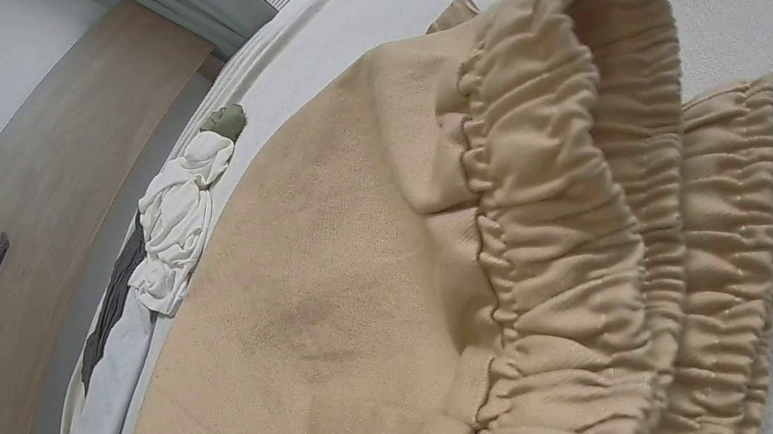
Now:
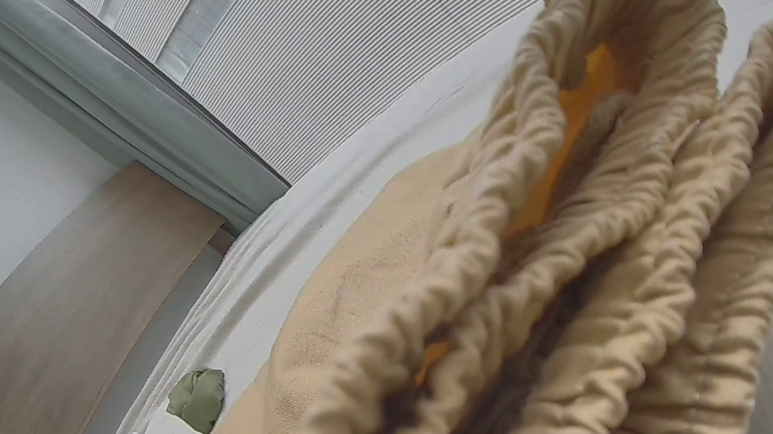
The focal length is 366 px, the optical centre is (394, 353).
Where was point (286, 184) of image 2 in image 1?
[272, 9]
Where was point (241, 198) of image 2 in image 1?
[230, 23]
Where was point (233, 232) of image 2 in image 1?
[222, 57]
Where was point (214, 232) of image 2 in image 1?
[204, 58]
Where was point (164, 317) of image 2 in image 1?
[162, 134]
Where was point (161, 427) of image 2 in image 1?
[197, 140]
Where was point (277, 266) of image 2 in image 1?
[280, 43]
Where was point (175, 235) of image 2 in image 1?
[168, 61]
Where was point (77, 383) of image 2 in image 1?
[89, 192]
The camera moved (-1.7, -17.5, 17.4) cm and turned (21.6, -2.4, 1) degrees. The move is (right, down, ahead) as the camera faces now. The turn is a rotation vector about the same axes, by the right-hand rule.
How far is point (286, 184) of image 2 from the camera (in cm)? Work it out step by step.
Match in image 1: (272, 9)
Lens distortion: too large to triangulate
Depth ≈ 109.2 cm
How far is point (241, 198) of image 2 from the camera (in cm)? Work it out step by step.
Match in image 1: (230, 23)
Lens distortion: too large to triangulate
Depth ≈ 108.4 cm
